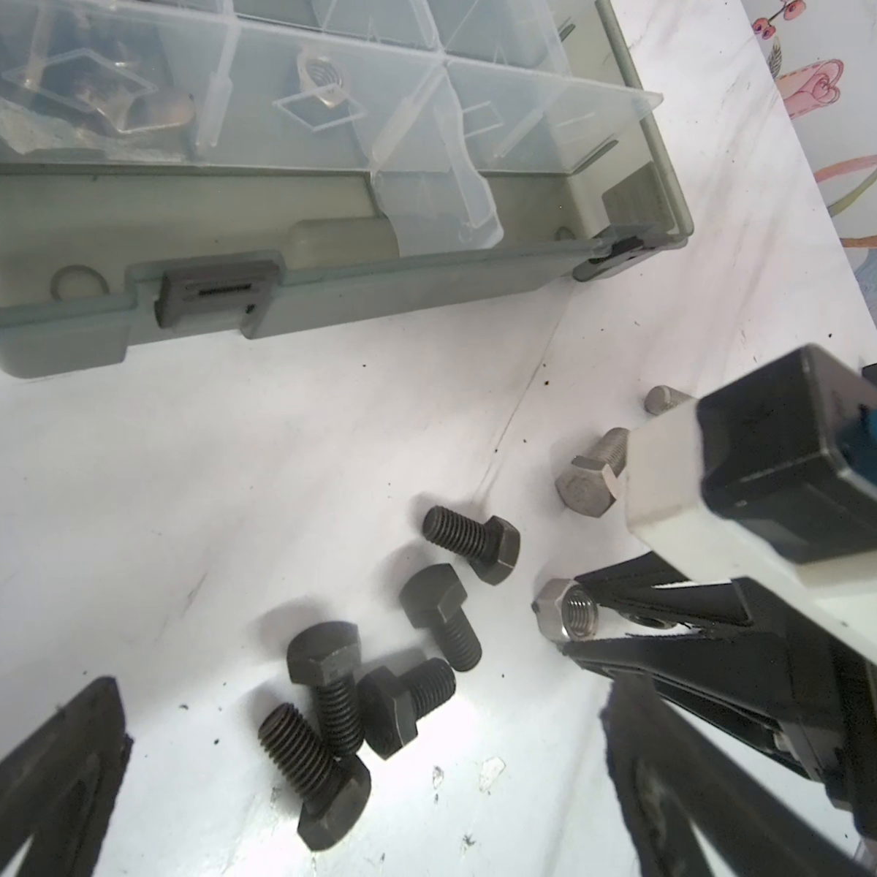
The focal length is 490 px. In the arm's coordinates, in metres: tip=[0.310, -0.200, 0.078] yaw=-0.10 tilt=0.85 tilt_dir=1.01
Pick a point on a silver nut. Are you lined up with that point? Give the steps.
Silver nut: pixel (566, 610)
Going straight down, the gripper lands at: (259, 658)
Gap right in the picture ≈ 0.127 m
Gap up in the picture ≈ 0.009 m
Picture right, in the arm's axes = (cos(yaw), sin(yaw)) = (cos(-0.10), sin(-0.10)) = (0.995, -0.100)
Picture up, in the arm's axes = (-sin(yaw), cos(yaw)) = (0.100, 0.995)
Move = gap right * picture right + gap up * picture up = 0.127 * (0.995, -0.100) + 0.009 * (0.100, 0.995) = (0.127, -0.004) m
New position = tip + move = (0.310, -0.200) + (0.127, -0.004) = (0.437, -0.204) m
Length of the move = sqrt(0.127^2 + (-0.004)^2) = 0.127 m
Lined up (within 0.02 m)? 0.127 >= 0.02, so no
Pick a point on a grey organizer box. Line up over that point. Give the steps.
Grey organizer box: pixel (177, 169)
Going straight down, the gripper lands at: (259, 658)
Gap right in the picture ≈ -0.039 m
Gap up in the picture ≈ 0.151 m
Picture right, in the arm's axes = (cos(yaw), sin(yaw)) = (cos(-0.10), sin(-0.10)) = (0.995, -0.100)
Picture up, in the arm's axes = (-sin(yaw), cos(yaw)) = (0.100, 0.995)
Move = gap right * picture right + gap up * picture up = -0.039 * (0.995, -0.100) + 0.151 * (0.100, 0.995) = (-0.024, 0.154) m
New position = tip + move = (0.310, -0.200) + (-0.024, 0.154) = (0.286, -0.046) m
Length of the move = sqrt((-0.024)^2 + 0.154^2) = 0.156 m
Lined up to begin with (within 0.02 m)? 0.156 >= 0.02, so no
